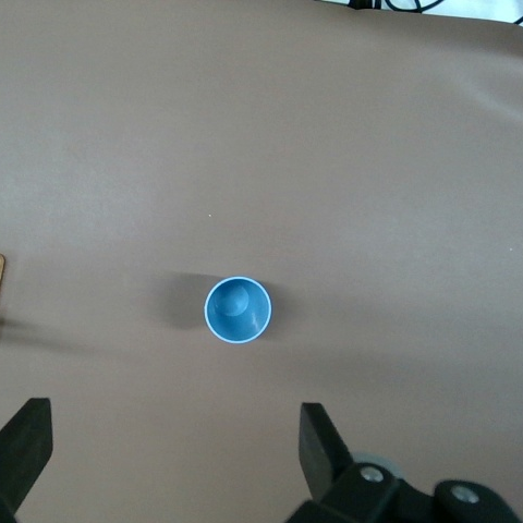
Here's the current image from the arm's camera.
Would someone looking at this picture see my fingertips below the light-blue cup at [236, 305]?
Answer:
Yes.
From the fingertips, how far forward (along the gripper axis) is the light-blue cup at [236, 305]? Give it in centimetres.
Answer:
43.2 centimetres.
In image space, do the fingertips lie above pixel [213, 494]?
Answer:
Yes.
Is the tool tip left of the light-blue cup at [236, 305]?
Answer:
Yes.
